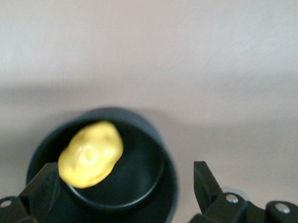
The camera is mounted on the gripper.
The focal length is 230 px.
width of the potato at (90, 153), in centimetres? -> 8.8 cm
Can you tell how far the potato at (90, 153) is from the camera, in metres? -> 0.268 m
